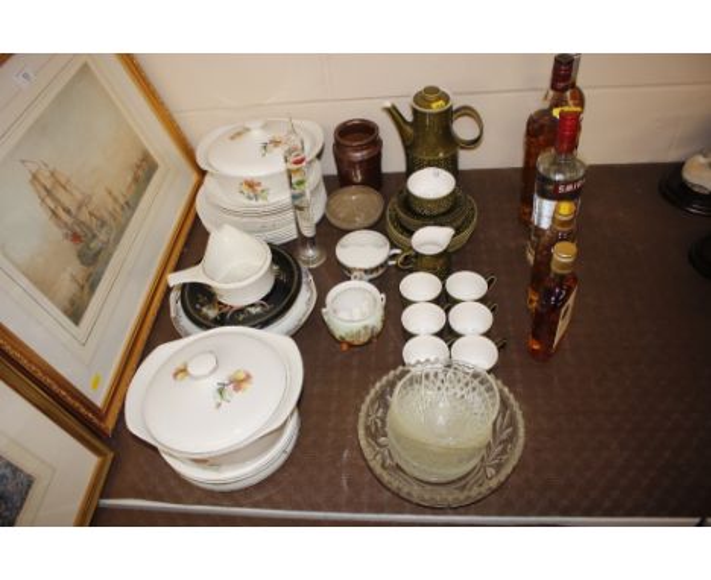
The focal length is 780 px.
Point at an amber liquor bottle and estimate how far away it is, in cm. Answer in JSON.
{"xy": [544, 128], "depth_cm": 129.9}
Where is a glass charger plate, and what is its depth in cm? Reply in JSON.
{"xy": [442, 491], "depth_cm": 107.9}
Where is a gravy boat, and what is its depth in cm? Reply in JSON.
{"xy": [231, 267], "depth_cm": 126.4}
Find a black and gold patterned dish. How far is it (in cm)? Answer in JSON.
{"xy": [249, 313], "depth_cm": 124.6}
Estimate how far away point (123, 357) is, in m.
1.250
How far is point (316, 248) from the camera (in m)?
1.407
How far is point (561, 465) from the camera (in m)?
1.107
